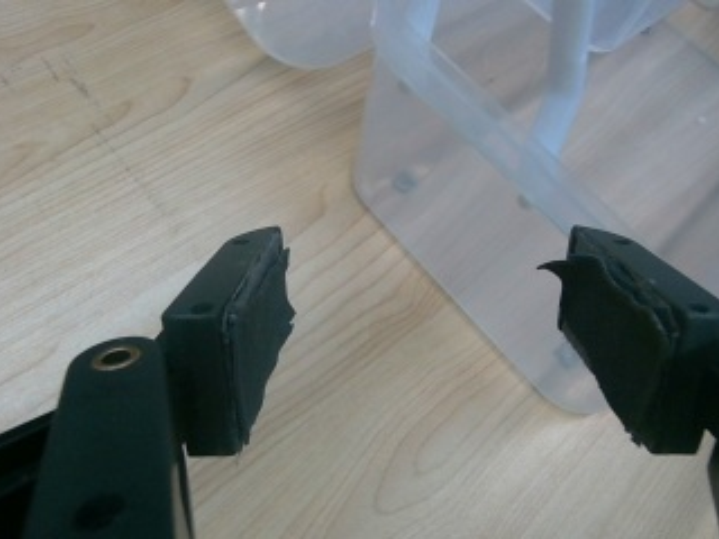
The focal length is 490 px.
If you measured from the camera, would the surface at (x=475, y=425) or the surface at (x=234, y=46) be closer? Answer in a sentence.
The surface at (x=475, y=425) is nearer.

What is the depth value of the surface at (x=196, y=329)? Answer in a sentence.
The surface at (x=196, y=329) sits about 0.075 m away.

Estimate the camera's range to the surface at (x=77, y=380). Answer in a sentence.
I'd estimate 0.069 m.

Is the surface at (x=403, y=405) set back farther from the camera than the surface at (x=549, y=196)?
yep

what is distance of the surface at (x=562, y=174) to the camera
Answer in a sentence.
The depth is 0.139 m.

